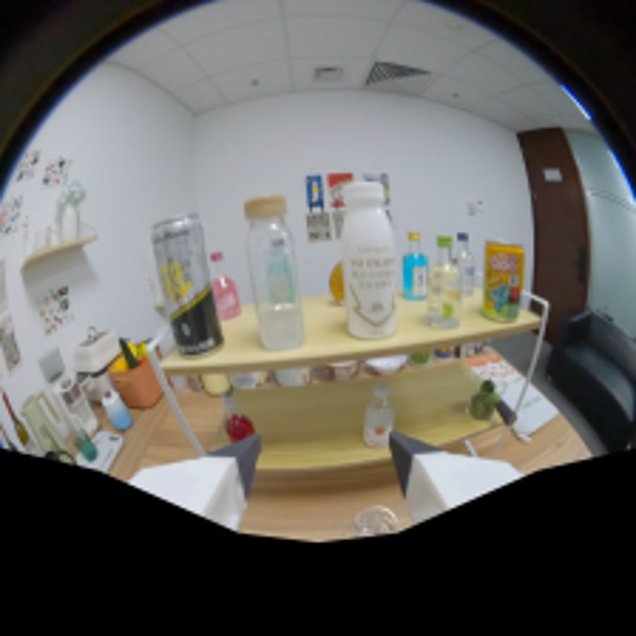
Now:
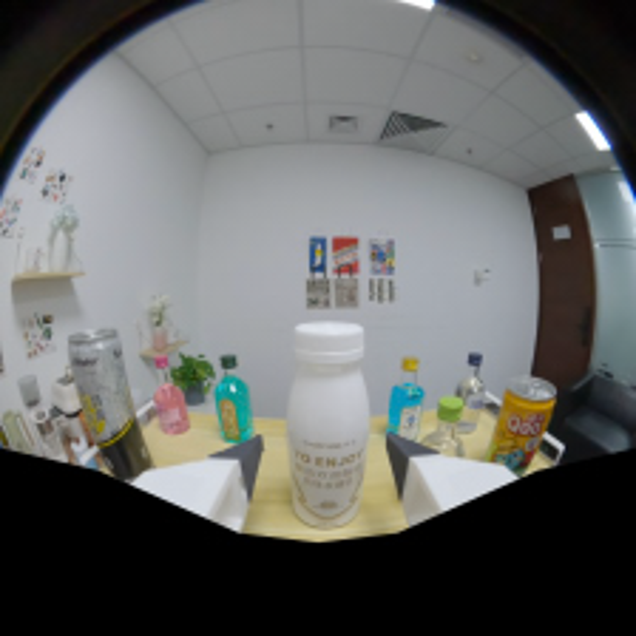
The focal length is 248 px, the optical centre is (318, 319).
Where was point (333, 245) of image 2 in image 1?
[329, 181]
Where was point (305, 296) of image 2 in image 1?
[305, 231]
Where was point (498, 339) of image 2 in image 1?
hidden
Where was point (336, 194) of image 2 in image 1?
[327, 135]
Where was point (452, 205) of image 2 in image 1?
[442, 142]
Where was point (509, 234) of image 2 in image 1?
[500, 171]
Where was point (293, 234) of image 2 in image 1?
[289, 175]
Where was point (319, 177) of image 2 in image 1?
[309, 121]
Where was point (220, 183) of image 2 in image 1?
[210, 138]
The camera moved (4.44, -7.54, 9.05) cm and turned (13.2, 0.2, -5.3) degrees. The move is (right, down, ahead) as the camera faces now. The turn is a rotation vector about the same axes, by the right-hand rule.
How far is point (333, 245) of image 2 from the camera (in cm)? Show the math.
Match in image 1: (329, 181)
Lens distortion: too large to triangulate
Depth ~ 191.1 cm
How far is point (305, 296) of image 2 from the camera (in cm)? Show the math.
Match in image 1: (305, 231)
Lens distortion: small
Without the rotation = (305, 231) rotated by (-13.2, -0.2, 5.3) degrees = (310, 291)
Disparity in x = 310 - 305 = 5 px, too small to triangulate
Depth ~ 195.4 cm
